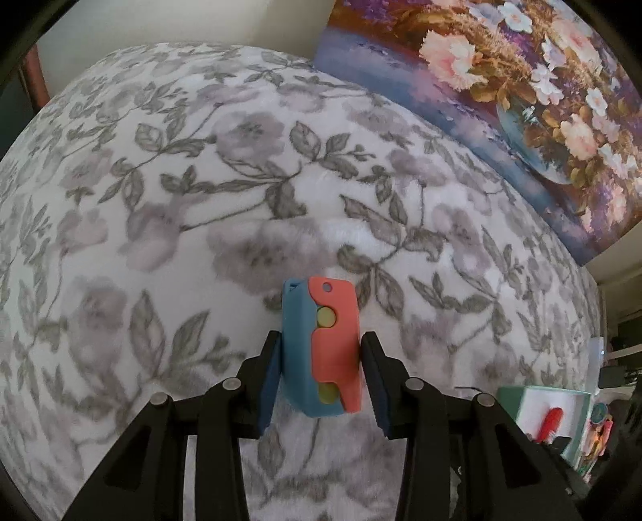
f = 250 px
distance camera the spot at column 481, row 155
25.0 centimetres
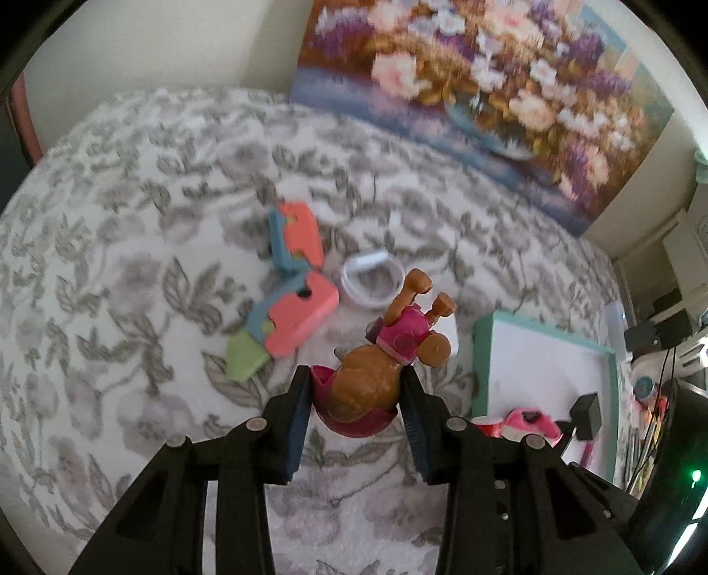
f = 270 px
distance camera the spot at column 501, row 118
28.6 centimetres
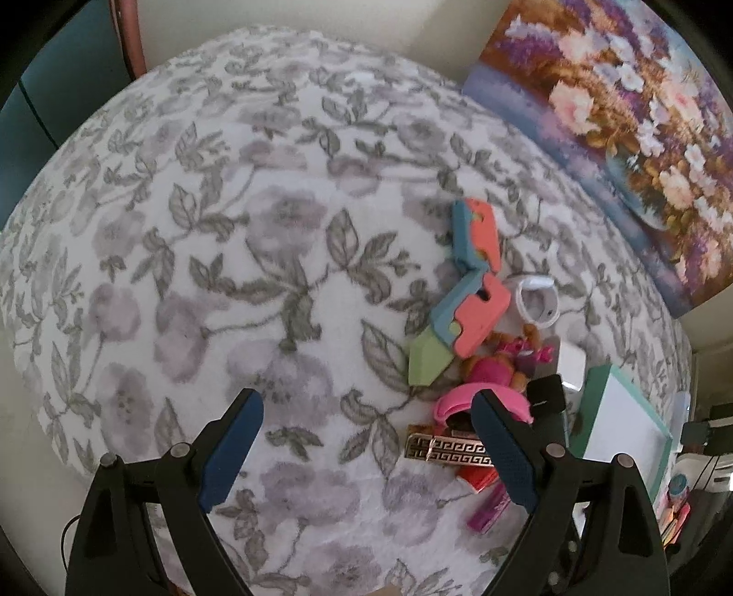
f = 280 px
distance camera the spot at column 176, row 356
16.3 centimetres
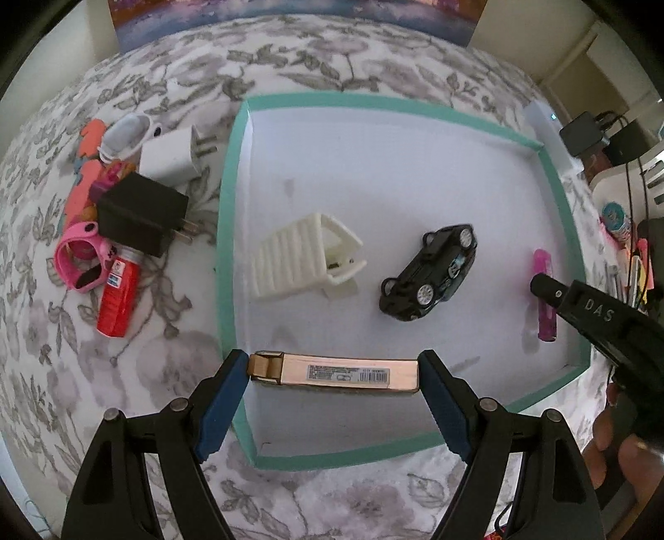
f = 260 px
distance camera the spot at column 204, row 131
16.0 centimetres
